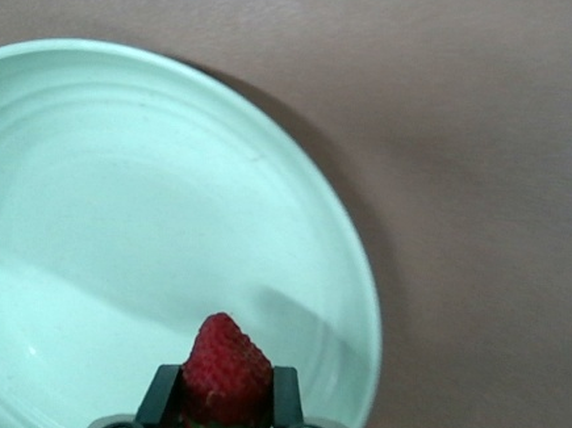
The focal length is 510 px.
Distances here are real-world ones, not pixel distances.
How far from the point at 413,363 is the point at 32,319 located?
0.508ft

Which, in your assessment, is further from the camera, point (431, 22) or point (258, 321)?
point (258, 321)

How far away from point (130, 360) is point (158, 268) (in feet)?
0.14

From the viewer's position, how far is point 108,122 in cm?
17.4

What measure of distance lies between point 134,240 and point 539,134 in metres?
0.14

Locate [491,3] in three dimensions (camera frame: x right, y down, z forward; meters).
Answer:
(0.062, -0.064, 0.157)

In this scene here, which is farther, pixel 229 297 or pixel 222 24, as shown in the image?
pixel 229 297

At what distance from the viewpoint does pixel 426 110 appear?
16.9 cm

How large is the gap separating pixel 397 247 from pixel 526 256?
1.71 inches

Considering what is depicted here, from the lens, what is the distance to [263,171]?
17.1cm

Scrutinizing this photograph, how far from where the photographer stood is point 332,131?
17.5cm

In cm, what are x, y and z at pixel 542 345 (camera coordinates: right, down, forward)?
(9.3, 4.8, 18.8)

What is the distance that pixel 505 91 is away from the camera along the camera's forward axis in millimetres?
164

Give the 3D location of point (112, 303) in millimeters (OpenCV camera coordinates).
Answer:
(-69, 36, 198)

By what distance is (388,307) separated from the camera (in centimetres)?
19.2

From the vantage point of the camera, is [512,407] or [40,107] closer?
[40,107]

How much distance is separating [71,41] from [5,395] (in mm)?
158

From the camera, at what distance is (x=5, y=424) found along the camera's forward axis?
21.6 centimetres

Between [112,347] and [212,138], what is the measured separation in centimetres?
9.9

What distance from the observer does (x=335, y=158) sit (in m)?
0.18

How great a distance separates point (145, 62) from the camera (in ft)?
0.50
